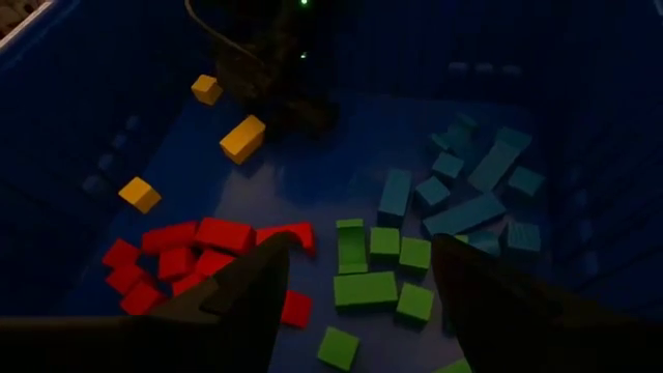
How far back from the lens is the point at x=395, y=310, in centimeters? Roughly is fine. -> I'd say 32 cm.
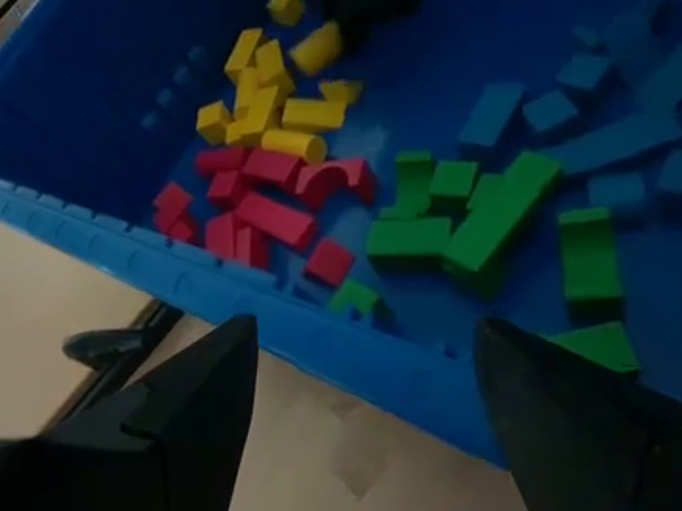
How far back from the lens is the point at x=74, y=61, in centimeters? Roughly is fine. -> I'd say 46 cm.
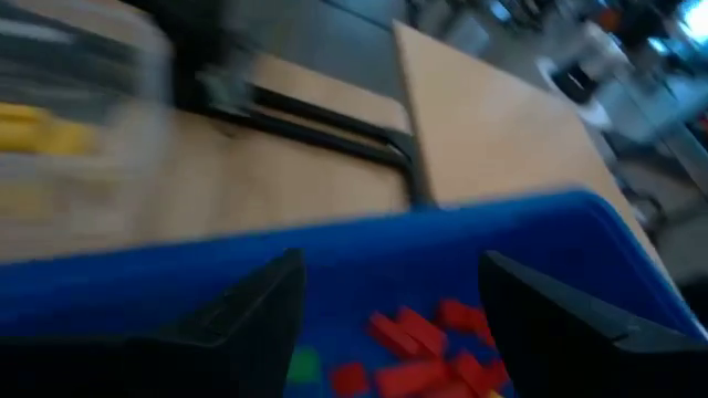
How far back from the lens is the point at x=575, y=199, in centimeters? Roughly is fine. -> I'd say 38 cm.
